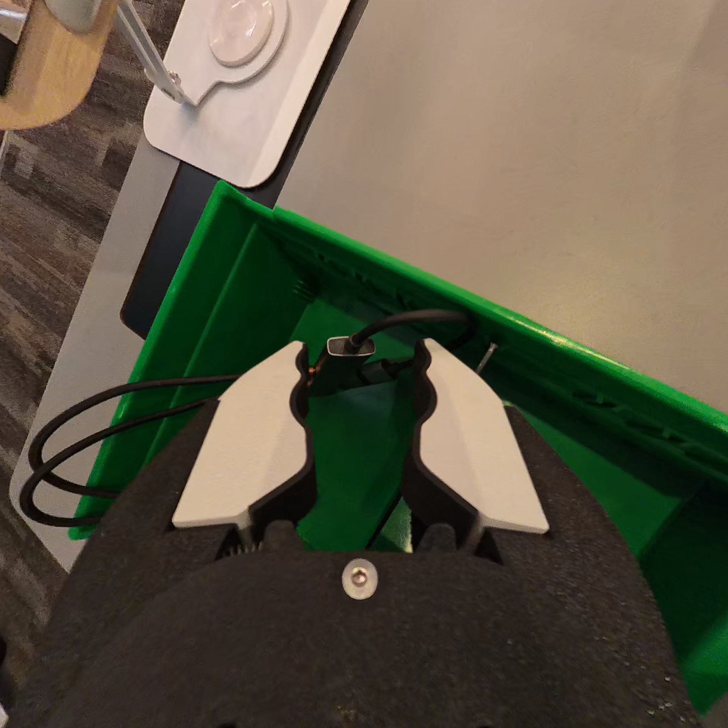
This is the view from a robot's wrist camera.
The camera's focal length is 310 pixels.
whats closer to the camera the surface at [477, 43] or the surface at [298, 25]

I'd say the surface at [477, 43].

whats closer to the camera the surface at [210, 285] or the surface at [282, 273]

I'd say the surface at [210, 285].

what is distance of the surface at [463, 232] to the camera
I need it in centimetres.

20.5 cm or so.

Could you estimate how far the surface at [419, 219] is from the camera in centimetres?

21.5 cm, roughly.

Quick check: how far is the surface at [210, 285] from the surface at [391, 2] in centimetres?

Close to 25.0 cm.

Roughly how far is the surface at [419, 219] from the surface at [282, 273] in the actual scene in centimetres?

I'd say 10.3 cm.

